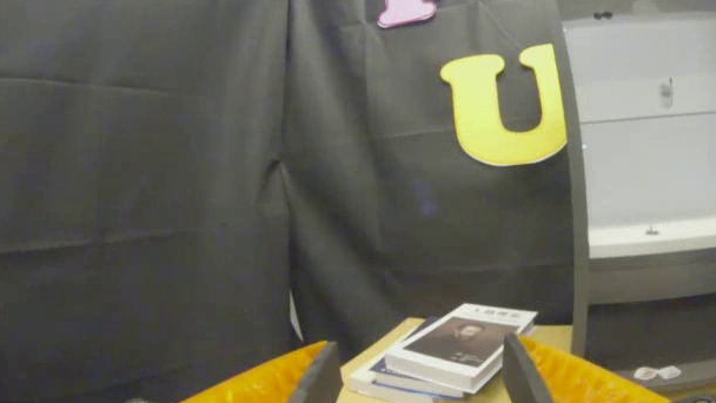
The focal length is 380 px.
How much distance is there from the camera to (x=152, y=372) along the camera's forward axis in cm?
75.2

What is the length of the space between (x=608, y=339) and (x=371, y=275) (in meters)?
0.747

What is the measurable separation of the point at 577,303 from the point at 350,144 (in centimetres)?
83.3

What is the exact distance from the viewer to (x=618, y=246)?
0.326 m

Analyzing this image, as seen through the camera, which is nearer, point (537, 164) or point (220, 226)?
point (537, 164)

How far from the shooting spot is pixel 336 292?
115.6 cm

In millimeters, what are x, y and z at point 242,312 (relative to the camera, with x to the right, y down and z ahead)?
(-333, 355, 986)

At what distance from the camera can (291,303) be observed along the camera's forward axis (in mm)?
1202

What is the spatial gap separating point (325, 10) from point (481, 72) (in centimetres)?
60.2

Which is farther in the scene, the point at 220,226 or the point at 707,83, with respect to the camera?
the point at 220,226

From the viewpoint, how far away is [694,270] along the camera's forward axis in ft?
1.532

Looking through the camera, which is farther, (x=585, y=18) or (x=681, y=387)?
(x=585, y=18)

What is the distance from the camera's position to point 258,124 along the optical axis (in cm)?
108.9

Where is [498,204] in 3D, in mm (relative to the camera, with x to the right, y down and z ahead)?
(343, 12, 876)

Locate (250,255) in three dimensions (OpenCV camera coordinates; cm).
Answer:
(-30.8, 17.5, 103.2)

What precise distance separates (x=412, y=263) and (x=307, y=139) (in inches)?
20.23

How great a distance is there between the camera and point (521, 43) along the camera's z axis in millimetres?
820

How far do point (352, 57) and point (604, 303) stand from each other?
100.0 centimetres

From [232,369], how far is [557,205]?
99.2 centimetres

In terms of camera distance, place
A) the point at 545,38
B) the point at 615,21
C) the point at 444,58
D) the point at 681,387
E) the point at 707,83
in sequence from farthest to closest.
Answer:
the point at 444,58 > the point at 545,38 > the point at 615,21 > the point at 707,83 > the point at 681,387

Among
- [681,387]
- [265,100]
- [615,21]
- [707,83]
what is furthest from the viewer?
[265,100]

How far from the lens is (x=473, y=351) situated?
1.849 feet

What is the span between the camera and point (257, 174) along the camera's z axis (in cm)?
108.0
